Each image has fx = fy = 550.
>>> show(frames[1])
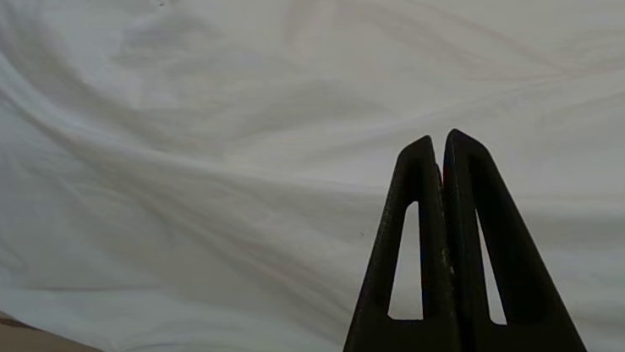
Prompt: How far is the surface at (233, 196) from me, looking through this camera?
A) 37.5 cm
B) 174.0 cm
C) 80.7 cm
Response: A)

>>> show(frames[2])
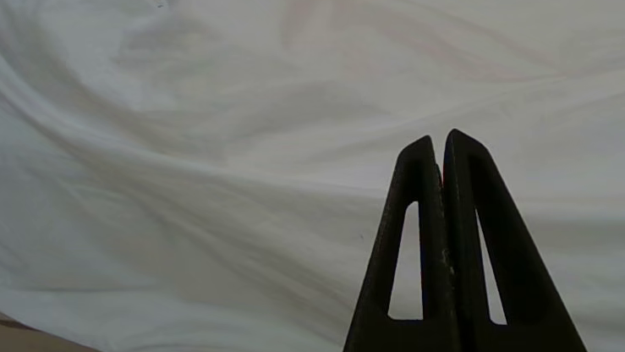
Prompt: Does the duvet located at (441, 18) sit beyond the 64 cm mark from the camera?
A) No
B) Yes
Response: A)

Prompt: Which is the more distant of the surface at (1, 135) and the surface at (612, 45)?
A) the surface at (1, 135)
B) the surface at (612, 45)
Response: A)

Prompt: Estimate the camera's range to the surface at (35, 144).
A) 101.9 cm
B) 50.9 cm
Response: B)

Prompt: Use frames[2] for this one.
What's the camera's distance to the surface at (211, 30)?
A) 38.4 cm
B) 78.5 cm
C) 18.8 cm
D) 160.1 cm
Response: A)

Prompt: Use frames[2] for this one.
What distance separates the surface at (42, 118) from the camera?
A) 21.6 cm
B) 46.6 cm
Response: B)

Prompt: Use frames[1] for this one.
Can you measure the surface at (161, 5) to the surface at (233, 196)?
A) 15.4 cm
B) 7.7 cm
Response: A)

